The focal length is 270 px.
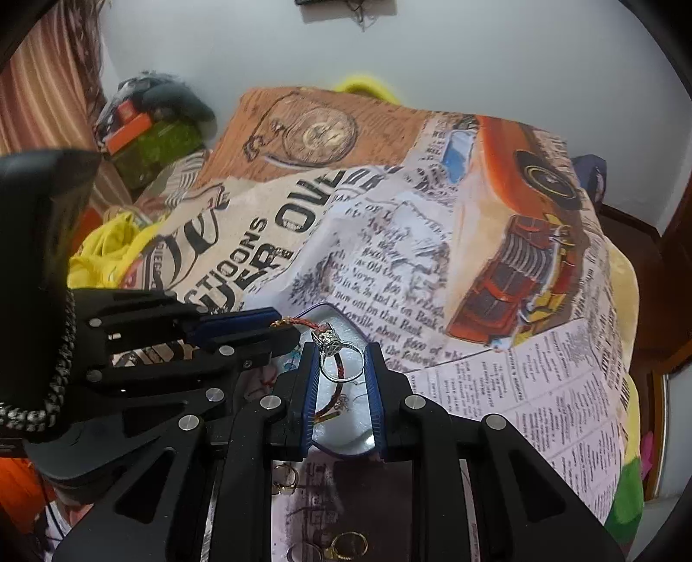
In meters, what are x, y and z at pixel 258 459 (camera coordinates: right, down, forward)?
(-0.020, 0.044, 0.056)

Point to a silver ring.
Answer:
(342, 363)

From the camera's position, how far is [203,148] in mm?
1424

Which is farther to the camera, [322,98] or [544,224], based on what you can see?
[322,98]

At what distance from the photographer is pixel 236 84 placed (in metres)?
1.05

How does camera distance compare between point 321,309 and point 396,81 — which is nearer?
point 321,309

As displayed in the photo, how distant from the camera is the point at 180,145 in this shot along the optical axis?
1.21m

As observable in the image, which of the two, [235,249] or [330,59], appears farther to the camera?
[330,59]

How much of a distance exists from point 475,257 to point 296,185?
0.607 ft

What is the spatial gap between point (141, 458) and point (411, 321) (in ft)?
0.59

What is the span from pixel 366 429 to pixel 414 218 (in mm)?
177

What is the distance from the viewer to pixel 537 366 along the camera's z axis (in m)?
0.15

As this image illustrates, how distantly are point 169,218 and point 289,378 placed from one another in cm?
50.3

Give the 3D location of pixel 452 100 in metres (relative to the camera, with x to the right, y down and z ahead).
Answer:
(0.503, -0.821, 0.888)

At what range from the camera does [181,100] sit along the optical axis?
3.293ft

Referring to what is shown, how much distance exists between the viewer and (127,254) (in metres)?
0.41

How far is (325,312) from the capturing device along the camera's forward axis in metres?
0.17

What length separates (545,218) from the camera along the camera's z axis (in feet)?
0.93
